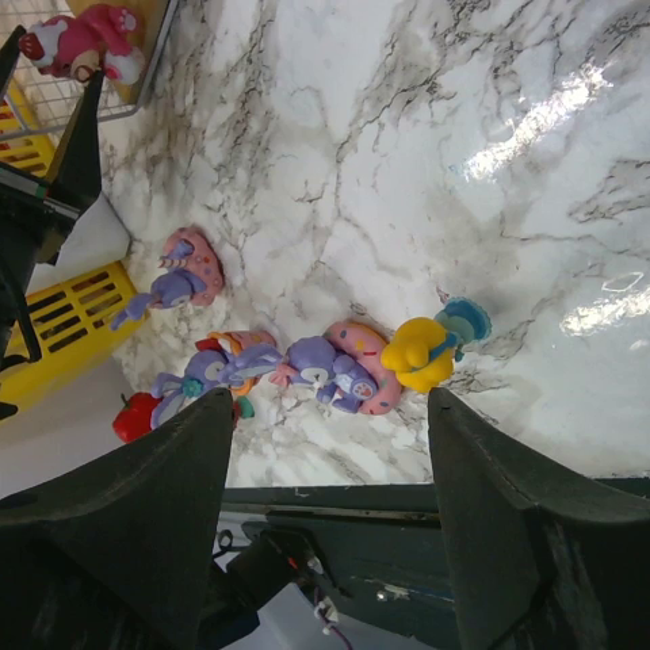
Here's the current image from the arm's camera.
1. What's the horizontal offset of the pink bear toy at column 65, row 46 from the tool tip in this view? Tell me briefly.
Approximately 0.150m left.
2. Please tell me the depth of the pink bear toy at column 65, row 46 as seen from the camera. Tell me briefly.
0.290m or so.
